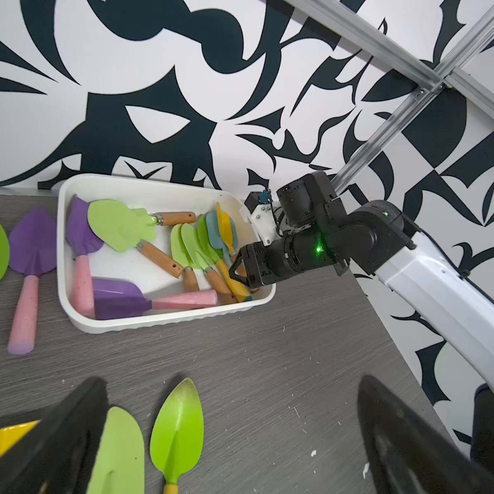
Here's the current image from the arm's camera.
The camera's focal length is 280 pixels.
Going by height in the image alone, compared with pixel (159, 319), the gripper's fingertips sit lower.
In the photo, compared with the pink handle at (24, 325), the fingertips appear lower.
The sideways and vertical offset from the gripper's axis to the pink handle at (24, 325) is 246 mm to the left and 152 mm down.
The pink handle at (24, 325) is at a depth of 336 mm.
